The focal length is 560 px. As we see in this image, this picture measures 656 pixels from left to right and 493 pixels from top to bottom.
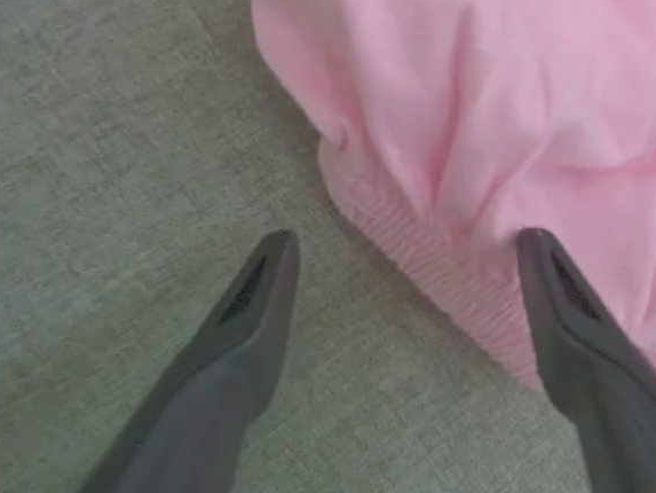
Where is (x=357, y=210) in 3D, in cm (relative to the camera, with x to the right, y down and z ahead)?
(0.7, -0.8, 12.3)

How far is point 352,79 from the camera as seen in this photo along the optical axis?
108 mm

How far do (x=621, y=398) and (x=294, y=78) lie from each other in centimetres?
8.1

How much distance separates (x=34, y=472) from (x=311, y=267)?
0.225ft

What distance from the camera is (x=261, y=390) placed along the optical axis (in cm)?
8.7

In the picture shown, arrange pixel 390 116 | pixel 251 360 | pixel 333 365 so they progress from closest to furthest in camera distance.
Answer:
1. pixel 251 360
2. pixel 390 116
3. pixel 333 365

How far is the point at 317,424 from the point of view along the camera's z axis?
0.432 feet

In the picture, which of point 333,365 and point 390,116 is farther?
point 333,365

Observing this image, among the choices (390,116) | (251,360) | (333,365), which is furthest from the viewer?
(333,365)

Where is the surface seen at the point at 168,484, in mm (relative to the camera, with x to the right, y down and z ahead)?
(-18, 27, 67)

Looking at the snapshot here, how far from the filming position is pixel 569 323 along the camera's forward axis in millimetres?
79

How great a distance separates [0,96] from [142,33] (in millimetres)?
30

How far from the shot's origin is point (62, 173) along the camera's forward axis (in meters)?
0.12

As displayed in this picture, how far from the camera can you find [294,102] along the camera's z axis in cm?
12.4

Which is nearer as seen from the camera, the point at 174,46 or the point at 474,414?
the point at 174,46

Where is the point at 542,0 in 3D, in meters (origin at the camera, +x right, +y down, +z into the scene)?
(0.048, -0.055, 0.116)

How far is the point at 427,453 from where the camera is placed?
0.460 feet

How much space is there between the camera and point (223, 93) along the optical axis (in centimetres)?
12.1

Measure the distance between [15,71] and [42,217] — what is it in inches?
1.14

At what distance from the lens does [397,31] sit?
0.10 m

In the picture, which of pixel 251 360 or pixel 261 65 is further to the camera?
pixel 261 65

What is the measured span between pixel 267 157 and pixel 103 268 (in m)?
0.04

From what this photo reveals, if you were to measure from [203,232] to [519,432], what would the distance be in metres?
0.10
